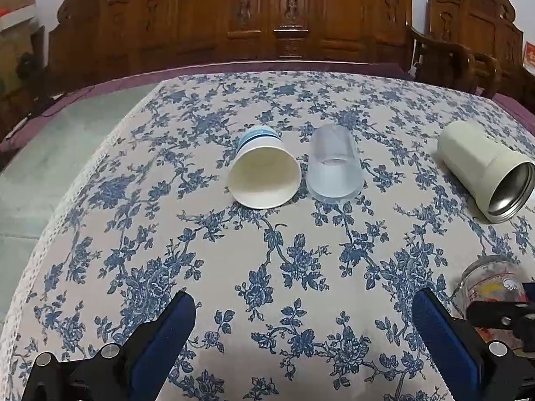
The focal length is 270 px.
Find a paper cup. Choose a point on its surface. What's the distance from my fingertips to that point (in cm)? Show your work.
Where the fingertips would meet: pixel (303, 287), depth: about 13.1 cm
Paper cup: pixel (263, 172), depth: about 26.2 cm
Forward = object depth - fingertip depth = 26.2 - 13.1 = 13.1 cm
Right of the fingertips: about -4.0 cm
Down from the fingertips: about -7.7 cm
Straight-line distance = sqrt(forward^2 + right^2 + down^2) = sqrt(13.1^2 + (-4.0)^2 + (-7.7)^2) = 15.7 cm
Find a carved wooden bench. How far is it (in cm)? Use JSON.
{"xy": [261, 7], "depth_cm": 100.3}
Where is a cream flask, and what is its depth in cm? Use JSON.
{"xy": [483, 176], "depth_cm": 26.0}
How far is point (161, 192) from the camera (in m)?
0.293
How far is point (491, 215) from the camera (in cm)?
28.0
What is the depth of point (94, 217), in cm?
25.8
